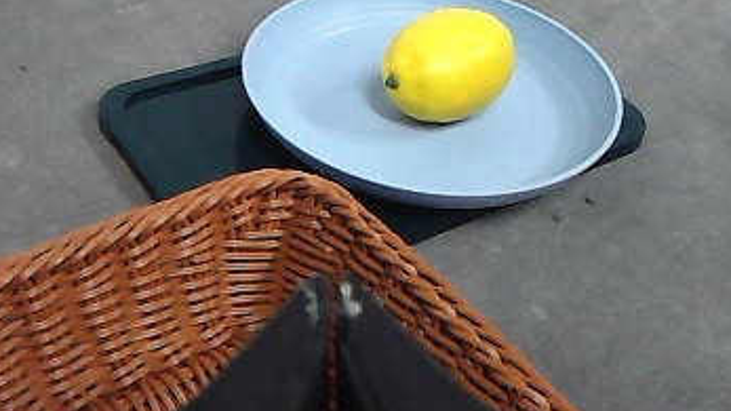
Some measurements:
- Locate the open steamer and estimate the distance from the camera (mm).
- I can't tell, because I don't see any open steamer.
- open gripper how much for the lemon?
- ~70 mm
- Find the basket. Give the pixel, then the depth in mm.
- 66,346, 343 mm
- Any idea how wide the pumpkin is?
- I can't tell, because I don't see any pumpkin.
